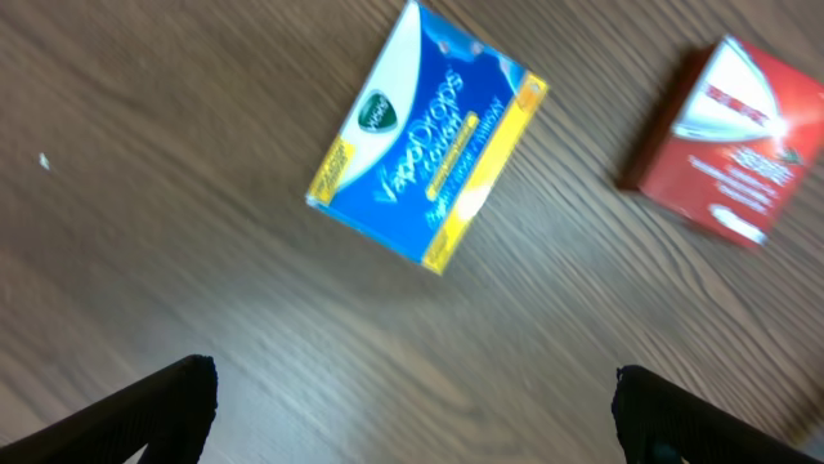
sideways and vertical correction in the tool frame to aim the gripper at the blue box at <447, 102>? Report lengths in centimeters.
right 1.7 and up 3.9
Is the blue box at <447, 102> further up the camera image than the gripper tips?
yes
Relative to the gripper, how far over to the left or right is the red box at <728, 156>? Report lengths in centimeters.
right 16.3
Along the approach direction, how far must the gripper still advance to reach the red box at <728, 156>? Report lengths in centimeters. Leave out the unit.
13.9
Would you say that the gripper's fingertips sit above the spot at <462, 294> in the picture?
no
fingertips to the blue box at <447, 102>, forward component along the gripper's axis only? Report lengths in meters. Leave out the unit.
0.144
